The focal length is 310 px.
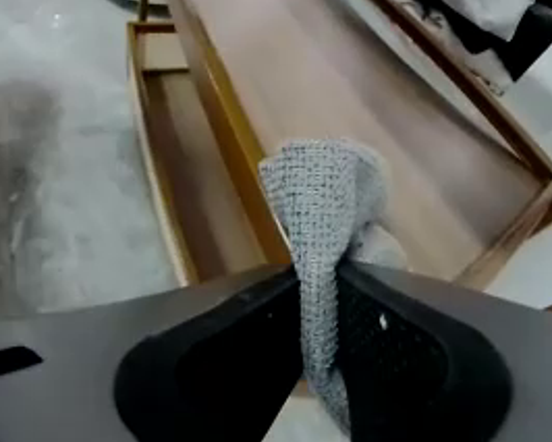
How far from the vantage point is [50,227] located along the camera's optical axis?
20.24 inches

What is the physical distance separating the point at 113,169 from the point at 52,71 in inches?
12.57

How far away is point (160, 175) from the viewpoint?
0.485m

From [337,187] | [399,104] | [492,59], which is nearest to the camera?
[337,187]

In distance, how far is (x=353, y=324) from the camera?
0.332 ft

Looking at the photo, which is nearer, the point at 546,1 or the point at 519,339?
the point at 519,339

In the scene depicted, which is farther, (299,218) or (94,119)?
(94,119)

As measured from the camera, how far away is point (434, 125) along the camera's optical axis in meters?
0.239

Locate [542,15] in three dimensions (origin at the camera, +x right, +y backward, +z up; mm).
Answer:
(463, -342, 319)

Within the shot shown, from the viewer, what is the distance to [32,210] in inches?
20.06

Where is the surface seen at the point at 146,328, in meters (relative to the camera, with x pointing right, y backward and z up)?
(-0.031, -0.077, -0.027)

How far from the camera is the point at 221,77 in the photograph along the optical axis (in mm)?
171

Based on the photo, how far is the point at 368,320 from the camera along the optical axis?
0.093 meters

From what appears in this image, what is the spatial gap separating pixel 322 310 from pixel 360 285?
0.061ft

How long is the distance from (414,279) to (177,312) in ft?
0.228

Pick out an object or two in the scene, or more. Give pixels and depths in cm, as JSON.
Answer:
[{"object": "grey knit cloth", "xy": [318, 208], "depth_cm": 10.7}]

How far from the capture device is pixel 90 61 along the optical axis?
66.7cm

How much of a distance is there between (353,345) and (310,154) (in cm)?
6.5
